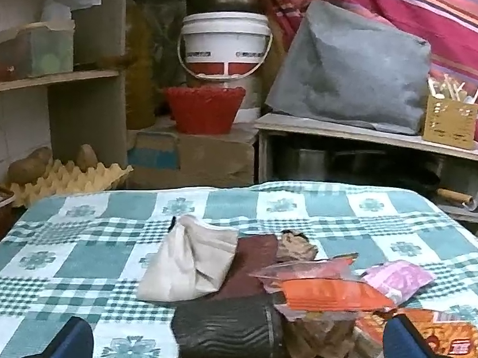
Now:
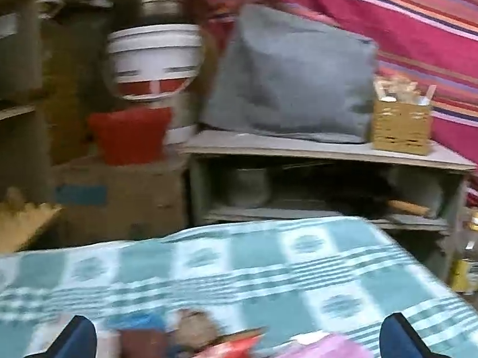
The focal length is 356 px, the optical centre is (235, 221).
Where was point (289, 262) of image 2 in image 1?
[358, 216]
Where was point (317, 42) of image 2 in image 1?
[378, 39]
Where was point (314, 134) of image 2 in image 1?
[371, 123]
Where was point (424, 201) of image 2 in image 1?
[467, 192]
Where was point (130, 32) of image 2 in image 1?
[205, 16]
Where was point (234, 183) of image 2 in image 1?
[295, 161]
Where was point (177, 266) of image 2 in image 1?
[260, 210]
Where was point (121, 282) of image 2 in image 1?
[210, 219]
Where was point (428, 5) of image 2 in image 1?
[477, 14]
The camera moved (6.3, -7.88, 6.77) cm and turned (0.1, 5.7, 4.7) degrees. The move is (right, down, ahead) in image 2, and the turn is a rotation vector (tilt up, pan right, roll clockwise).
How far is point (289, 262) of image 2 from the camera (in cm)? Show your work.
Same point in image 1: (358, 216)
Lens distortion: too large to triangulate
Depth ≈ 49.1 cm
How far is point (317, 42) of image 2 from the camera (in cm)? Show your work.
Same point in image 1: (378, 39)
Lens distortion: too large to triangulate
Depth ≈ 82.9 cm
